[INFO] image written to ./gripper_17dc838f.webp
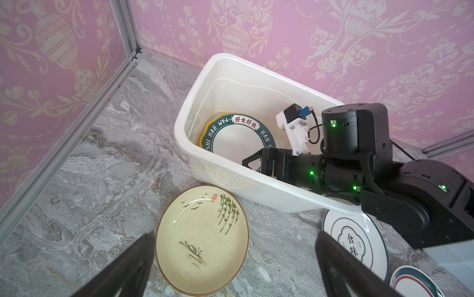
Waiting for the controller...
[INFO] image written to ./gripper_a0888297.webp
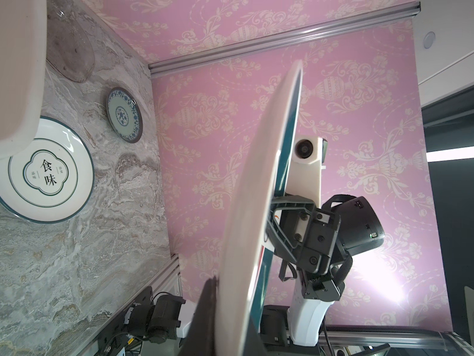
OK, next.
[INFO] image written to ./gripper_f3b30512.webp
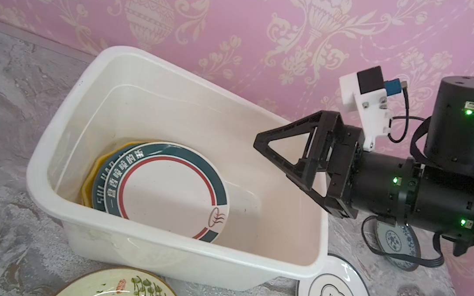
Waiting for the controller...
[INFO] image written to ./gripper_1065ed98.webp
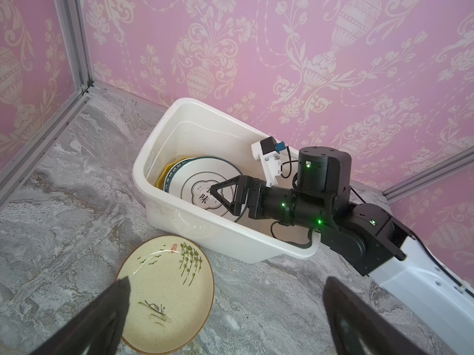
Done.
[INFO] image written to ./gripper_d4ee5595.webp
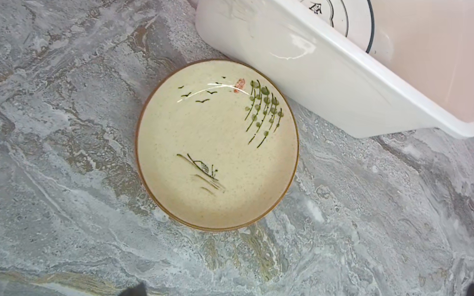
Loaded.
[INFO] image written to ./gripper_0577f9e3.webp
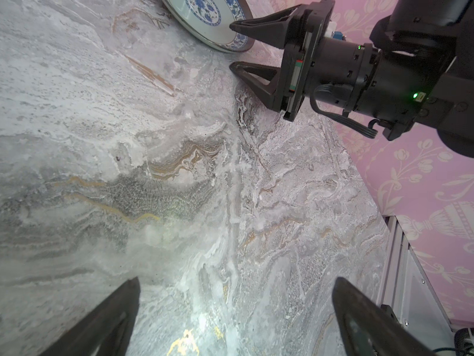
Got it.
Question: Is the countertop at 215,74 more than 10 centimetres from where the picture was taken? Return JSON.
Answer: {"estimate": true}

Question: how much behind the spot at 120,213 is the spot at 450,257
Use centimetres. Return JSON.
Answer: {"estimate_cm": 28.7}

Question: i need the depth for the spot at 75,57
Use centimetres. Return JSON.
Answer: {"estimate_cm": 15.6}

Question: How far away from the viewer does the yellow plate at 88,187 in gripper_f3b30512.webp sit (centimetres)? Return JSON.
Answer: {"estimate_cm": 43.7}

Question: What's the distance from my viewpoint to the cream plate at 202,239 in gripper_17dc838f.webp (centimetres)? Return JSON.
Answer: {"estimate_cm": 34.0}

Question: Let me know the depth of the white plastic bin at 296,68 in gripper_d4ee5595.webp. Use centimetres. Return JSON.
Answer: {"estimate_cm": 33.7}

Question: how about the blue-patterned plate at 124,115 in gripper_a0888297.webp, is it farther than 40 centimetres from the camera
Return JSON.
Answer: {"estimate": true}

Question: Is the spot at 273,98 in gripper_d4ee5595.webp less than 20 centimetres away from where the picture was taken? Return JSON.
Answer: {"estimate": false}

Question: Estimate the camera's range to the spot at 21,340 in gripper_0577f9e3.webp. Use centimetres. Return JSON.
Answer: {"estimate_cm": 10.5}

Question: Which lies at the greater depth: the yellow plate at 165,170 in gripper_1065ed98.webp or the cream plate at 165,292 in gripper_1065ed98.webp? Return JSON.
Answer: {"estimate": "yellow plate"}

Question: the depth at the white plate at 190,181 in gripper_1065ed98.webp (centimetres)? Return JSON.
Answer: {"estimate_cm": 46.8}

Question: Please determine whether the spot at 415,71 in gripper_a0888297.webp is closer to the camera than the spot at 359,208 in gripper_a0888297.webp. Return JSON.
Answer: {"estimate": false}

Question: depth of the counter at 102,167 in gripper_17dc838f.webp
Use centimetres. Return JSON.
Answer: {"estimate_cm": 35.9}

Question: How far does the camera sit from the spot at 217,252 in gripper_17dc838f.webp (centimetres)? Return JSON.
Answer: {"estimate_cm": 33.5}

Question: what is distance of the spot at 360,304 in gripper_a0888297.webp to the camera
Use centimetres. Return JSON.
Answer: {"estimate_cm": 75.4}

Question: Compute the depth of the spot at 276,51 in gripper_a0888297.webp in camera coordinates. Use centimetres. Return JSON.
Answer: {"estimate_cm": 76.4}

